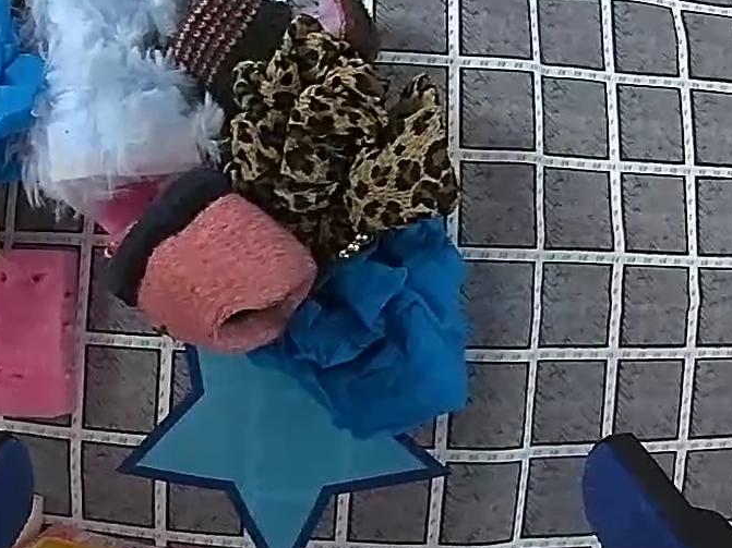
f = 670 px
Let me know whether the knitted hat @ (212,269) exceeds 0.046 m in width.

Yes.

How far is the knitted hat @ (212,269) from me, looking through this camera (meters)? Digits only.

0.208

